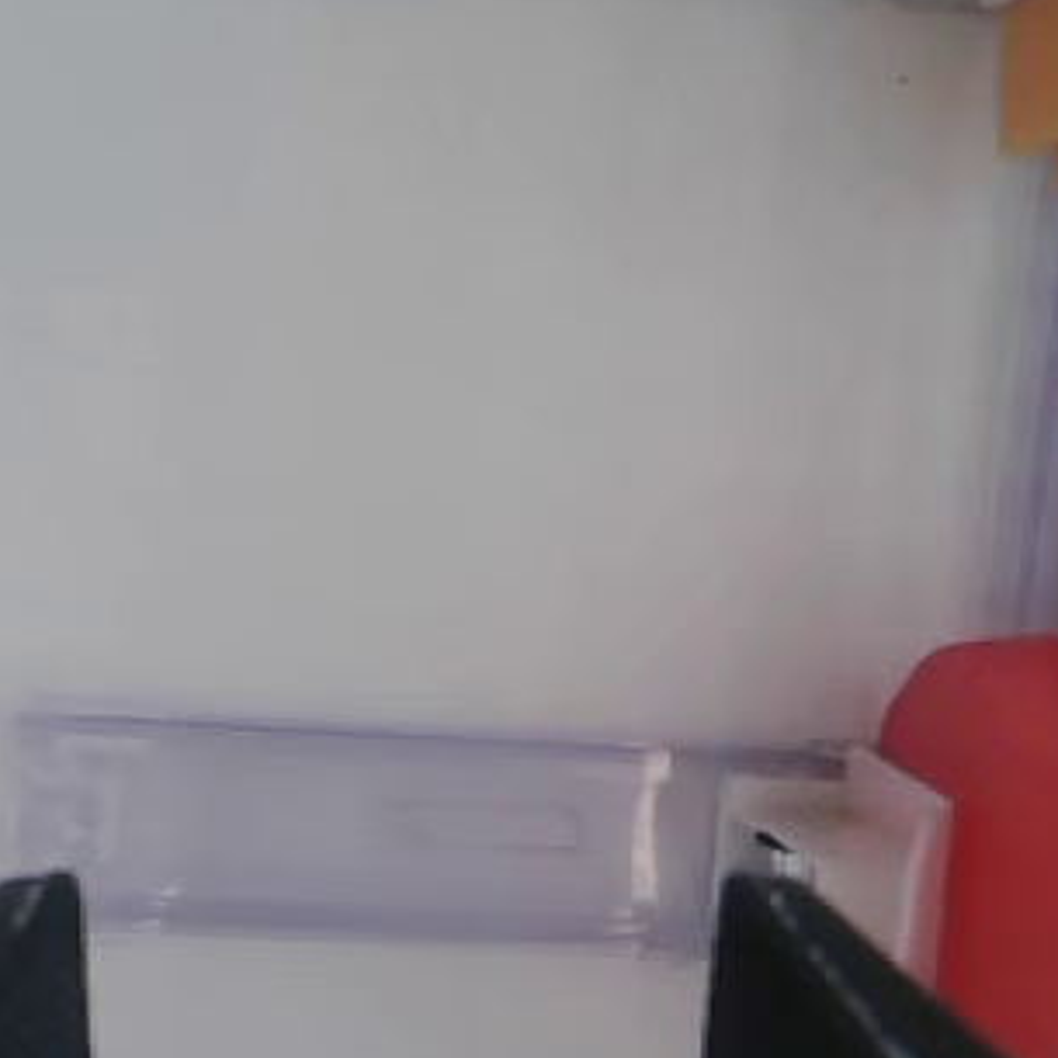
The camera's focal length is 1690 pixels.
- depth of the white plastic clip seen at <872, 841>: 23.2 cm
